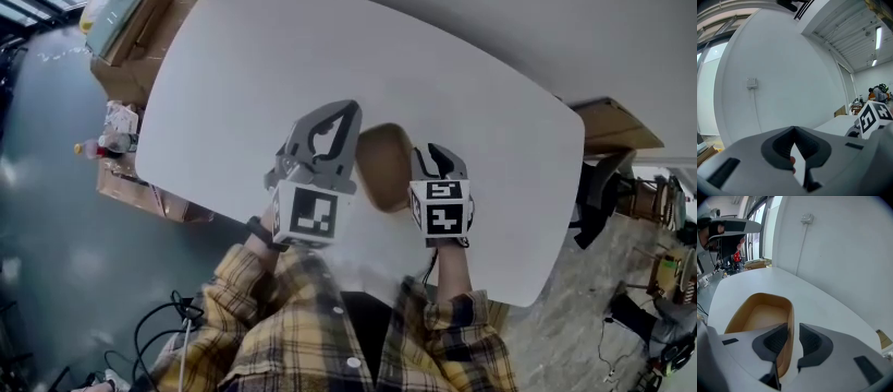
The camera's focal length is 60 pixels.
nearer of the surface at column 756, row 290 and the surface at column 767, row 280 = surface at column 756, row 290
foreground pick, the surface at column 766, row 252 vs the surface at column 753, row 271 = surface at column 753, row 271
distant one of the surface at column 825, row 318, the surface at column 802, row 294 = surface at column 802, row 294
camera-to-surface at column 771, row 268 distance (centimetres) = 59.3
true distance the surface at column 802, row 294 to the surface at column 753, row 271 (centimetres) = 49.2
spatial distance the surface at column 766, row 252 to the surface at column 756, row 290 (centimetres) = 138.4
